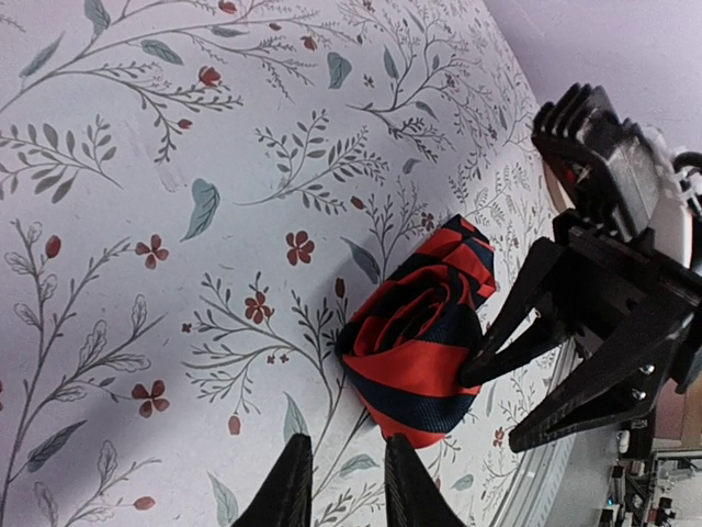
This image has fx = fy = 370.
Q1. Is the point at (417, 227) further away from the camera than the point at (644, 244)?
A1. Yep

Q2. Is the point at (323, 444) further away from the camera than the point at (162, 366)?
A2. Yep

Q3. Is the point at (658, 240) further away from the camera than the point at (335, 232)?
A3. Nope

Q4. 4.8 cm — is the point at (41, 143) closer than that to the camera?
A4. Nope

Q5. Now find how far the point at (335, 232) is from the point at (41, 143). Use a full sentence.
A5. The actual distance between the point at (41, 143) and the point at (335, 232) is close to 14.1 cm.

